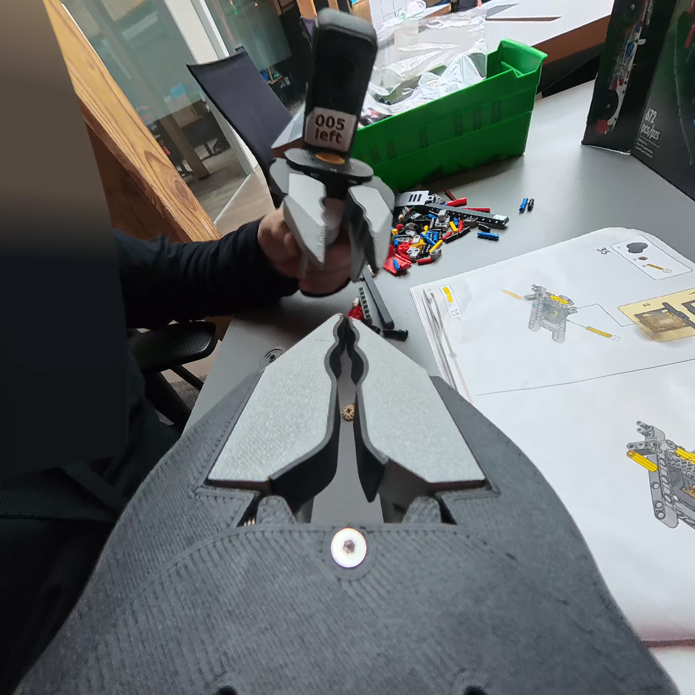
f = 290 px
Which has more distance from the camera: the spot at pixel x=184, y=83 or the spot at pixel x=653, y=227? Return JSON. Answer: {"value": "spot at pixel x=184, y=83"}
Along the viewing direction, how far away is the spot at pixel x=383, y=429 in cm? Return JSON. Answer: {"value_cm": 7.6}
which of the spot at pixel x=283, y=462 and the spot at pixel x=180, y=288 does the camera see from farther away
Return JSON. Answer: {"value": "spot at pixel x=180, y=288"}
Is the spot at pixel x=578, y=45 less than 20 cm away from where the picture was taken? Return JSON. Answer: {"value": false}
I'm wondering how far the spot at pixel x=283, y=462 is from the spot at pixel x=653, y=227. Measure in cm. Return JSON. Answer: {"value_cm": 36.6}
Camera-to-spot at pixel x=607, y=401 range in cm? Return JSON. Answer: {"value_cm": 17.8}
